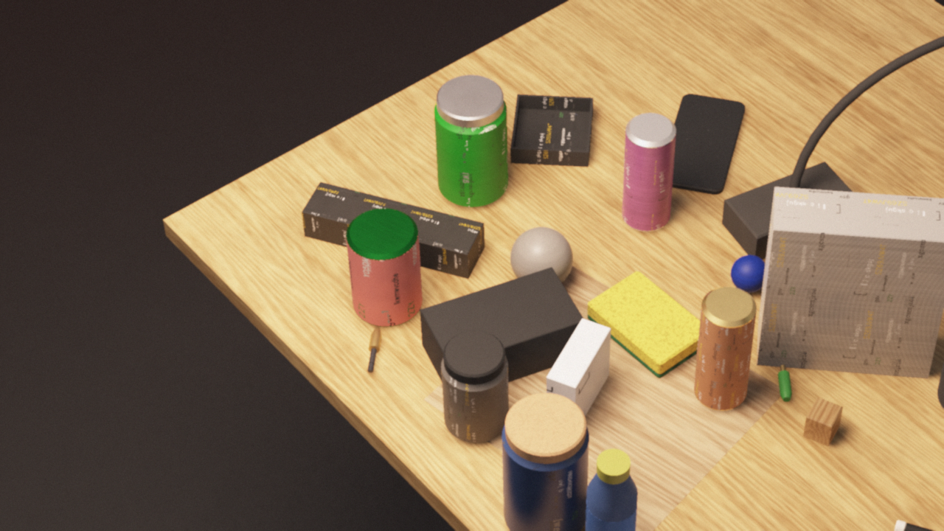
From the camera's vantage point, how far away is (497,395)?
1.903 metres

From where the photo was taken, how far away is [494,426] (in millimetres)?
1934

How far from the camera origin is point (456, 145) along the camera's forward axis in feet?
6.918

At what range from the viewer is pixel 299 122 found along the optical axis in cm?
352.9

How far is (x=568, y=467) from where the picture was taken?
5.828 ft

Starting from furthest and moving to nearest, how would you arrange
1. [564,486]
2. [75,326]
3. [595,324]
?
[75,326] → [595,324] → [564,486]

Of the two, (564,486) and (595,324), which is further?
(595,324)

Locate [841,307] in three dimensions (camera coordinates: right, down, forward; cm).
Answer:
(36.4, 4.2, 193.3)

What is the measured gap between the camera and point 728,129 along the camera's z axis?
2.245 m

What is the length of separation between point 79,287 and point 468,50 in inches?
34.38

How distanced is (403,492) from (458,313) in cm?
100.9

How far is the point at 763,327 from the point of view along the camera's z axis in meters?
1.968

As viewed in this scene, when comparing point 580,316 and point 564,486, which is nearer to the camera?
point 564,486

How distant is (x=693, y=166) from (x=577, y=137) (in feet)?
0.461

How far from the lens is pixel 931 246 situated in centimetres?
185.7

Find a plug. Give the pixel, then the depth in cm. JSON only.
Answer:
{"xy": [374, 348], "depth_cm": 202.9}

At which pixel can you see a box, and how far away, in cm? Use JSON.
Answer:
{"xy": [852, 282], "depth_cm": 190.6}

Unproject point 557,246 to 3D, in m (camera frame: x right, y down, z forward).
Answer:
(0.090, -0.020, 2.050)

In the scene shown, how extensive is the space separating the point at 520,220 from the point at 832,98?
414mm
